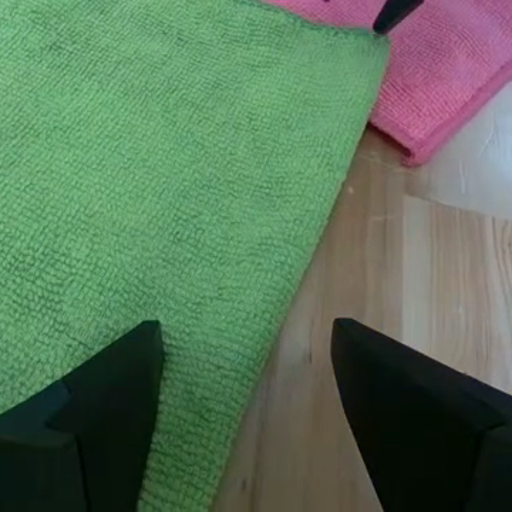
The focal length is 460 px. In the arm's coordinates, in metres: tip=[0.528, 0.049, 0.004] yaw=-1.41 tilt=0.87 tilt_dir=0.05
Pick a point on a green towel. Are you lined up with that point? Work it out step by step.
Green towel: pixel (43, 169)
Where the gripper would land if lowered vertically: (241, 343)
Error right in the image: about -0.053 m
Error up in the image: about 0.046 m
Image right, in the arm's axes = (cos(yaw), sin(yaw)) = (cos(-1.41), sin(-1.41)) = (0.160, -0.987)
Image up, in the arm's axes = (-sin(yaw), cos(yaw)) = (0.987, 0.160)
Move = error right * image right + error up * image up = -0.053 * (0.160, -0.987) + 0.046 * (0.987, 0.160) = (0.037, 0.060) m
Target = tip + move = (0.528, 0.049) + (0.037, 0.060) = (0.565, 0.109) m
Length of the move = sqrt(0.037^2 + 0.060^2) = 0.070 m
Lined up (within 0.02 m)? 0.070 >= 0.02, so no
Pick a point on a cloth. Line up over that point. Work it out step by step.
Cloth: pixel (467, 43)
Where the gripper would land if lowered vertically: (241, 343)
Error right in the image: about 0.089 m
Error up in the image: about 0.116 m
Image right, in the arm's axes = (cos(yaw), sin(yaw)) = (cos(-1.41), sin(-1.41)) = (0.160, -0.987)
Image up, in the arm's axes = (-sin(yaw), cos(yaw)) = (0.987, 0.160)
Move = error right * image right + error up * image up = 0.089 * (0.160, -0.987) + 0.116 * (0.987, 0.160) = (0.129, -0.069) m
Target = tip + move = (0.528, 0.049) + (0.129, -0.069) = (0.657, -0.020) m
Length of the move = sqrt(0.129^2 + (-0.069)^2) = 0.146 m
Lined up already (within 0.02 m)? 0.146 >= 0.02, so no
